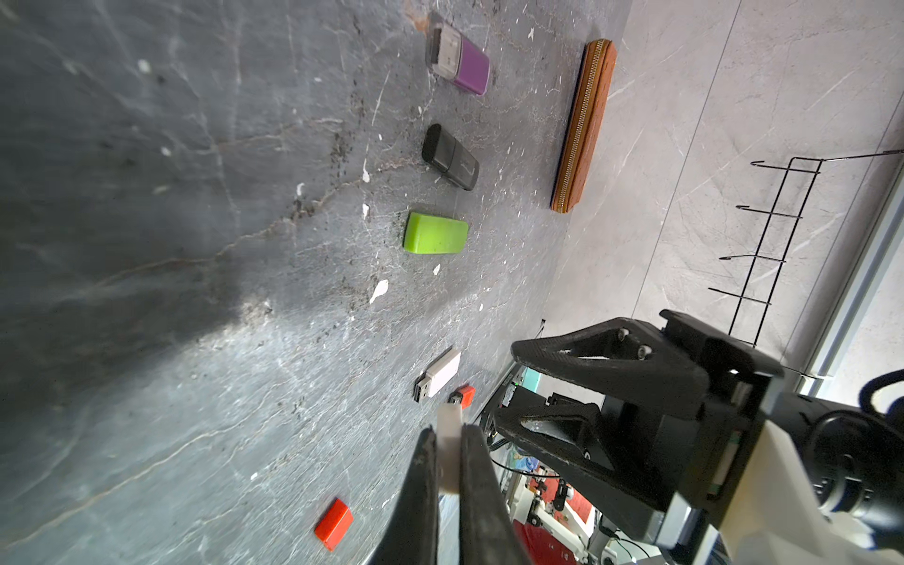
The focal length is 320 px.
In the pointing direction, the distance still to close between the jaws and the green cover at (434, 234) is nine centimetres.
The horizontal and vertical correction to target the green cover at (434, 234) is one centimetre left and three centimetres up.
